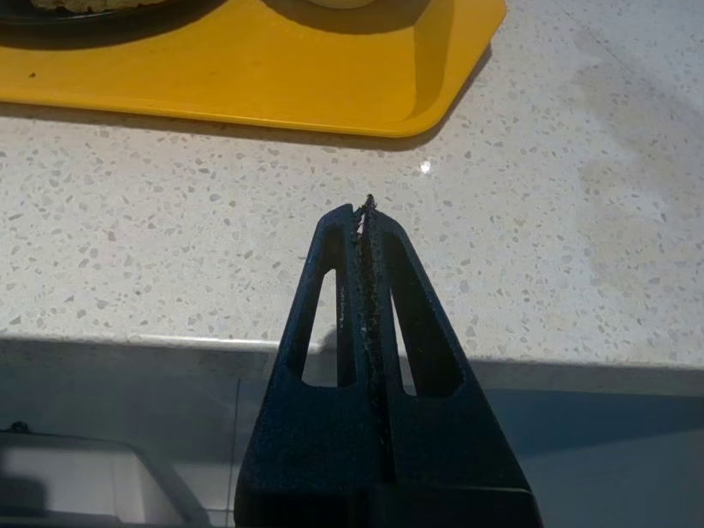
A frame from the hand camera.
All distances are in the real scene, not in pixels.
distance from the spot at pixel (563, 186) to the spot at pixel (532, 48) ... 92 mm
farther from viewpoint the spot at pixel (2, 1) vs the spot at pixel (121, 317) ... the spot at pixel (2, 1)
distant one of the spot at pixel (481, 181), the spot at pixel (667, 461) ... the spot at pixel (667, 461)
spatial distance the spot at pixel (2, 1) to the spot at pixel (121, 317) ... 171 mm
